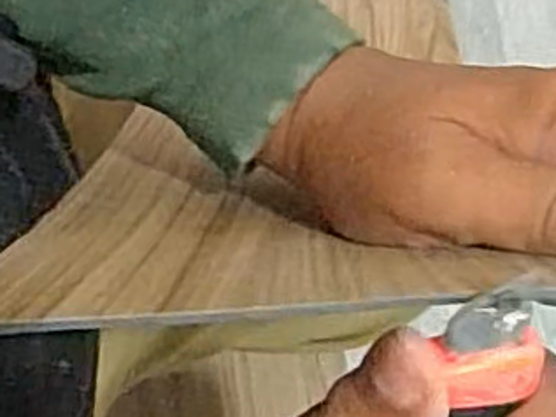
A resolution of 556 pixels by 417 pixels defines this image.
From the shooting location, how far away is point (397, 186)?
0.24 meters

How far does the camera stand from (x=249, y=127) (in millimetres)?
278

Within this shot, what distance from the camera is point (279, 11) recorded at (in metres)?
0.28

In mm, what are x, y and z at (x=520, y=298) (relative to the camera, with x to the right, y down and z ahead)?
(50, 19, 202)

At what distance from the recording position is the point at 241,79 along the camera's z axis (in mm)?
275

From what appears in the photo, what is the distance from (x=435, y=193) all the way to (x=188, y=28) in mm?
89

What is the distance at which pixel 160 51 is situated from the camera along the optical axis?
282mm

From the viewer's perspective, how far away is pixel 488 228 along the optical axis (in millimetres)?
234

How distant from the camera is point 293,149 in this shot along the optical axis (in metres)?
0.27

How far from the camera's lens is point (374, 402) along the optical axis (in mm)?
212

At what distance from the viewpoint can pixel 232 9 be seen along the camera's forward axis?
0.28 meters

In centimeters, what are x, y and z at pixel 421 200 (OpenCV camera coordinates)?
(3.5, -0.2, 23.8)

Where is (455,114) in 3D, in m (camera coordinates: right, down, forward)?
(0.044, -0.023, 0.241)

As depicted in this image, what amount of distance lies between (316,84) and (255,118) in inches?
0.77

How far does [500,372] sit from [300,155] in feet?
0.28

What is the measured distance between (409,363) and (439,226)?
0.146 ft
